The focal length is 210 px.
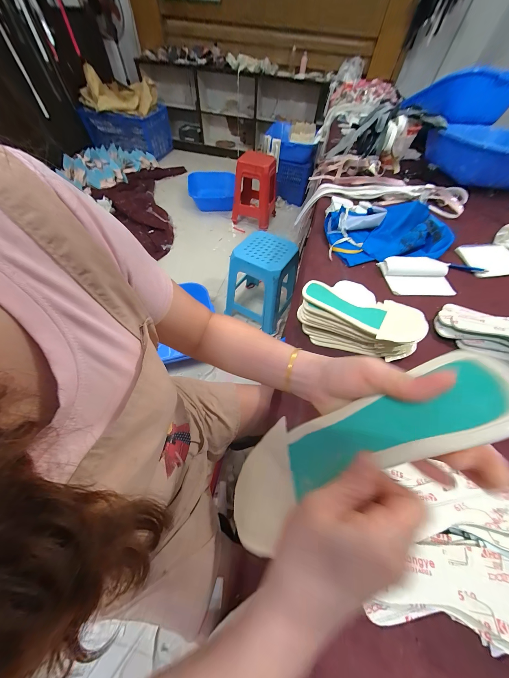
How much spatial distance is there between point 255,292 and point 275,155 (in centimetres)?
137.2

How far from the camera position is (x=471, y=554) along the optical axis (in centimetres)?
28.7

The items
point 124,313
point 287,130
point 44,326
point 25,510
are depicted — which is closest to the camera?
point 25,510

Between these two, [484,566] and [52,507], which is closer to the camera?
[52,507]

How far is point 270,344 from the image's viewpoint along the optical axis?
269mm

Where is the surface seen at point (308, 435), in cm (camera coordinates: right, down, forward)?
(5.5, 9.7, 21.5)

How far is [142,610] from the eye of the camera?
0.335 meters

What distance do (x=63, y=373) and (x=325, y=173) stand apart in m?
1.329

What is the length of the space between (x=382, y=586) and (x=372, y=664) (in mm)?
321

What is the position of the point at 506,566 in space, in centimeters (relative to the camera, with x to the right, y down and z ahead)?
(33.4, 30.2, 28.4)

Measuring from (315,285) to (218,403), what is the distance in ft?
1.167

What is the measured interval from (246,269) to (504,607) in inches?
44.89

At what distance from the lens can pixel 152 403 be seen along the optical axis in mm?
193

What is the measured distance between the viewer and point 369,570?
122 mm

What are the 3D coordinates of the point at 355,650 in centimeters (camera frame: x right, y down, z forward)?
(13.0, 40.0, 27.5)

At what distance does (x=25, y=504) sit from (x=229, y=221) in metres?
2.235

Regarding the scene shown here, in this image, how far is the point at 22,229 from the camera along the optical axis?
0.450 ft

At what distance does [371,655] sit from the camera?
0.896 ft

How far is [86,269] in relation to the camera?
16.2 cm

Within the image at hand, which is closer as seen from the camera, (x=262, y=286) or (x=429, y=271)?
(x=429, y=271)

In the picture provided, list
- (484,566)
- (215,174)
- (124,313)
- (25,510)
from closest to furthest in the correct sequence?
(25,510), (124,313), (484,566), (215,174)

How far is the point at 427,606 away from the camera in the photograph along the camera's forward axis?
26.7 cm

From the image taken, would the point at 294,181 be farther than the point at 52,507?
Yes
